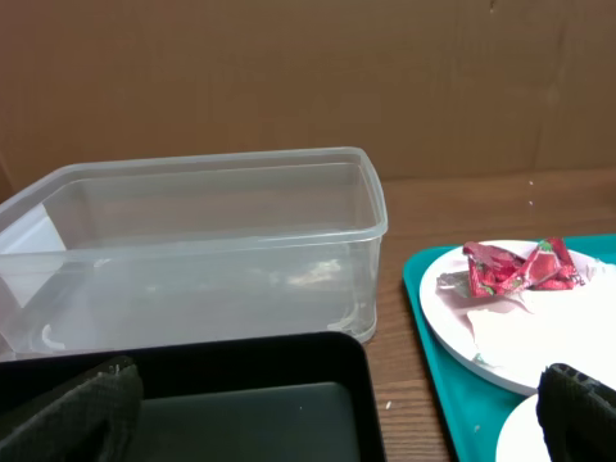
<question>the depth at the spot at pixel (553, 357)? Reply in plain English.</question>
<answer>From the lens, the spot at pixel (553, 357) is about 28.7 centimeters away.</answer>
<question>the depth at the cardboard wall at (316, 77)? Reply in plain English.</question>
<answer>From the lens, the cardboard wall at (316, 77) is about 54.5 centimeters away.</answer>
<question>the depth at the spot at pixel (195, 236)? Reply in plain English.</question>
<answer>From the lens, the spot at pixel (195, 236) is about 48.5 centimeters away.</answer>
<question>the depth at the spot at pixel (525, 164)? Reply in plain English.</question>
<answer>From the lens, the spot at pixel (525, 164) is about 59.8 centimeters away.</answer>
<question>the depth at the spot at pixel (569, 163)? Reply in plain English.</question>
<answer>From the lens, the spot at pixel (569, 163) is about 59.7 centimeters away.</answer>
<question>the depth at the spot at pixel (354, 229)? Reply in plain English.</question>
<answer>From the lens, the spot at pixel (354, 229) is about 45.9 centimeters away.</answer>
